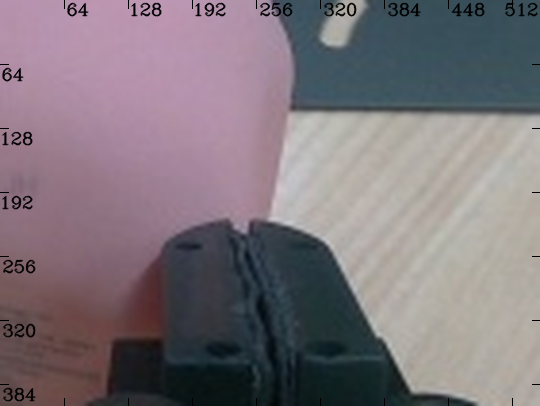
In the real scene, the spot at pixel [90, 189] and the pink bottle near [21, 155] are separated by 0.009 m, point to point.
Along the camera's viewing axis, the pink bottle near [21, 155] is 0.094 m out.
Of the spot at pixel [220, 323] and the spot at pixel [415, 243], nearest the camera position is the spot at pixel [220, 323].
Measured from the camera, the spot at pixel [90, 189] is 0.093 m away.
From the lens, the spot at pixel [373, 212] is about 0.201 m away.
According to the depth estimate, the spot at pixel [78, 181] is 0.092 m from the camera.
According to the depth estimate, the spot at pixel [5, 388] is 0.126 m from the camera.
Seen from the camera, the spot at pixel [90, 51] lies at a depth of 0.089 m.
